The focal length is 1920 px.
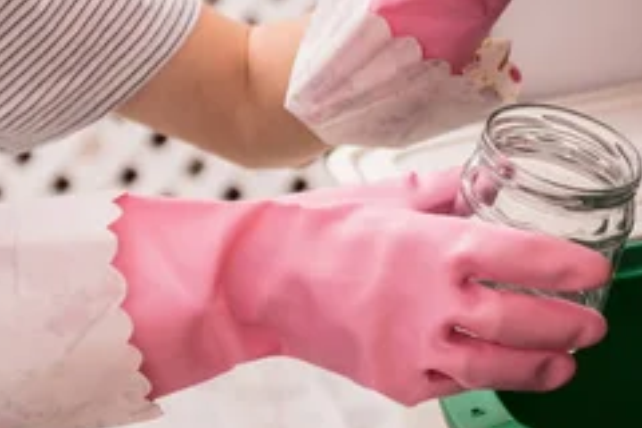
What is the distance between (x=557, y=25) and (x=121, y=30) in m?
0.36

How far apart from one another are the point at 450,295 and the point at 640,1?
2.21ft

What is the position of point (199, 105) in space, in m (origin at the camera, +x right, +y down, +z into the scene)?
(-0.08, -0.07, 1.31)

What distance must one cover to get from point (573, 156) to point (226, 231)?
21 cm

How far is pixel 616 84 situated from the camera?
147 centimetres

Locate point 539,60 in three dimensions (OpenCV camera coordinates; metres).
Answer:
(0.17, -0.12, 1.46)

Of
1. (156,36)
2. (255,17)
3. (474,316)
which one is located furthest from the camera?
(255,17)

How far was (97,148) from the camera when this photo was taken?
3062 mm

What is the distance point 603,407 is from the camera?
118cm

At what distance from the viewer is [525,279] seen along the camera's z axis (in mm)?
838

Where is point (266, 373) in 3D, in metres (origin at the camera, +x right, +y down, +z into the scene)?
(-0.08, 0.22, 2.65)

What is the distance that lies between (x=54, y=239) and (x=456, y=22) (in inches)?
13.3

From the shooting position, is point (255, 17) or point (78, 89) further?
point (255, 17)

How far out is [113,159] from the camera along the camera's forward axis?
3057mm

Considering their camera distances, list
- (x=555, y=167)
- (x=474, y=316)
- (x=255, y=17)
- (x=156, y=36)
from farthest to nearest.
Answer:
(x=255, y=17)
(x=156, y=36)
(x=555, y=167)
(x=474, y=316)

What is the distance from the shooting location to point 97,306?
884 mm

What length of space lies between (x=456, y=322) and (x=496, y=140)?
0.17 m

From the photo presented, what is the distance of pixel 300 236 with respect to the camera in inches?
35.5

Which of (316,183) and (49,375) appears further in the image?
(316,183)

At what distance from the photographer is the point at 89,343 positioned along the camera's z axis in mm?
882

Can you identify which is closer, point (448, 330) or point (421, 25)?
point (448, 330)

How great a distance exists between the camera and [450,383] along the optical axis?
0.87m

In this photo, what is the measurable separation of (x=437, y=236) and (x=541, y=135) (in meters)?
0.17
